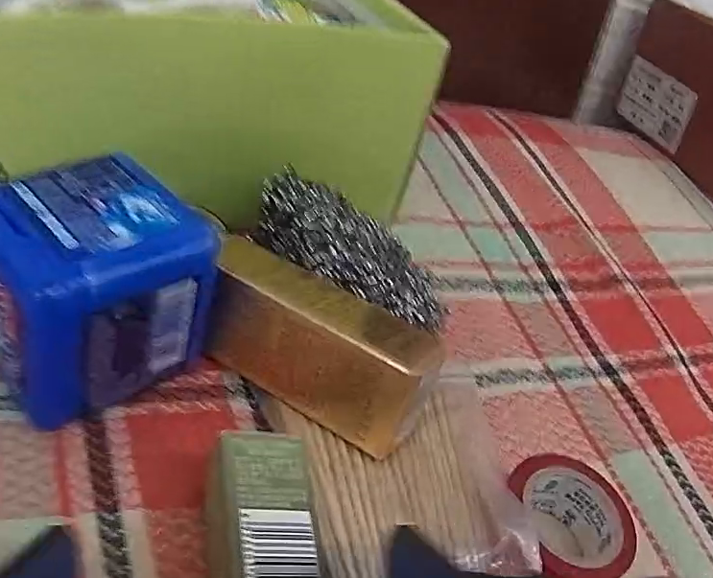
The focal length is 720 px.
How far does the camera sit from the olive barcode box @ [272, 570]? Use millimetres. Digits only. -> 150
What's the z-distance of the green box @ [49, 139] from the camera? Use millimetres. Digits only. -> 222
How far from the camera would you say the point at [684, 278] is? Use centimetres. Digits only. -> 36.9
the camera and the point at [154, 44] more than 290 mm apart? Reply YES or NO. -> NO.
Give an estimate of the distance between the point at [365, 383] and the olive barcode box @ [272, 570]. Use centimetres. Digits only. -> 6.5
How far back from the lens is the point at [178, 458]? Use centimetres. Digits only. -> 19.3
